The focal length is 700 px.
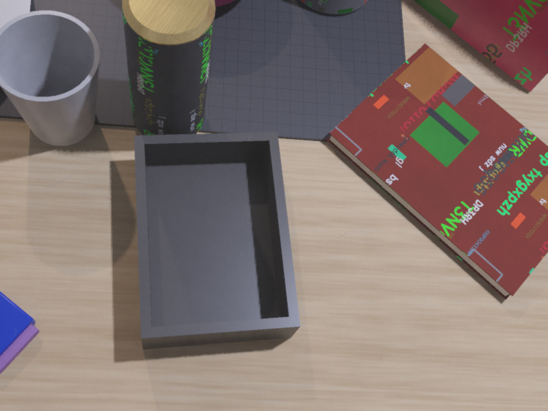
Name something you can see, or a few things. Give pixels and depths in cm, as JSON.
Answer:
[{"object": "cup", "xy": [51, 70], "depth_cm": 48.9}, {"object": "tray", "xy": [213, 240], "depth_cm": 48.8}, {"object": "can", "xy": [168, 63], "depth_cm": 40.7}]

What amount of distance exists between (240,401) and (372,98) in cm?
24.6

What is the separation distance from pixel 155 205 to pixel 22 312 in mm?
112

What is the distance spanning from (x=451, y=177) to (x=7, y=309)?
324mm

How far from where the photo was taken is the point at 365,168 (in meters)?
0.522

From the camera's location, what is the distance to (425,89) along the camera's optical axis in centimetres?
54.7

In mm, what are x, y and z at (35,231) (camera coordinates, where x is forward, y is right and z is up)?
(475, -163, -18)

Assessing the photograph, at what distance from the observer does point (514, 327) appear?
0.499m

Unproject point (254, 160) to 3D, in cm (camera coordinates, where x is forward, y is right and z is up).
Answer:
(51.3, -1.4, 3.3)

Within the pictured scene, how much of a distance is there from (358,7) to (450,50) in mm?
85

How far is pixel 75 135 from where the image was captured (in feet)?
1.595

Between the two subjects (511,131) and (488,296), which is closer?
(488,296)

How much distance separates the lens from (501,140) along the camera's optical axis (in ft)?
1.770

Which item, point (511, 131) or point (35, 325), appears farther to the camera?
point (511, 131)

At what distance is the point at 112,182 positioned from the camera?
0.496 metres

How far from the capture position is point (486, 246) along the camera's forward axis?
1.653ft

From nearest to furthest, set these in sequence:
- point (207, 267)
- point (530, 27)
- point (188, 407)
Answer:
point (188, 407) → point (207, 267) → point (530, 27)

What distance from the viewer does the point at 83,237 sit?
478mm
